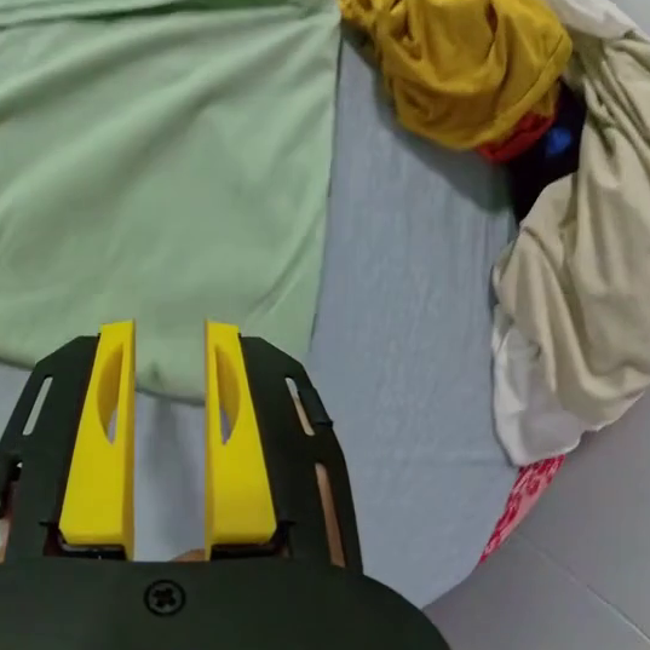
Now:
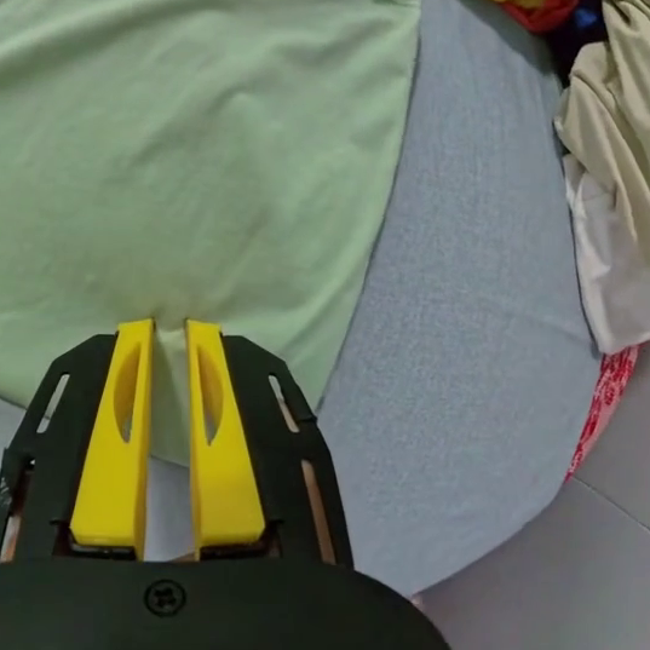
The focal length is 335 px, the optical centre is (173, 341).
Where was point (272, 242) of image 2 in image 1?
[191, 445]
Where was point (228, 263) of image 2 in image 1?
[158, 459]
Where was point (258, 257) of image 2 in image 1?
[180, 455]
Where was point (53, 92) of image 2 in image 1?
[18, 311]
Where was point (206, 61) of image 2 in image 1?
[143, 290]
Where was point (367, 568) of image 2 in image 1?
hidden
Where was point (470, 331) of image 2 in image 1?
[362, 484]
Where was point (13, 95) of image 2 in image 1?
out of view
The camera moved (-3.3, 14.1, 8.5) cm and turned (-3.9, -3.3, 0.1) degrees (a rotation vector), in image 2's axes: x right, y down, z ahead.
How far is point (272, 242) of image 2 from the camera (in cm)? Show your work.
Match in image 1: (191, 445)
Lens distortion: small
Corrected for the turn = (191, 445) rotated by (3.9, 3.3, -0.1) degrees = (210, 421)
Parallax in y = 421 - 242 = 179 px
Pixels from centre = 421 - 341 = 80 px
Depth = (focal length * move down - pixels from centre * move ahead) / parallax = (335 * 14.1 - 80 * 8.5) / 179 = (4723.5 - 680) / 179 = 4043.5 / 179 = 22.6 cm
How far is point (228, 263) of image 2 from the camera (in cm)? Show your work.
Match in image 1: (158, 459)
Lens distortion: small
Corrected for the turn = (158, 459) rotated by (3.9, 3.3, -0.1) degrees = (178, 434)
Parallax in y = 434 - 263 = 171 px
Pixels from centre = 434 - 341 = 93 px
Depth = (focal length * move down - pixels from centre * move ahead) / parallax = (335 * 14.1 - 93 * 8.5) / 171 = (4723.5 - 790.5) / 171 = 3933 / 171 = 23.0 cm
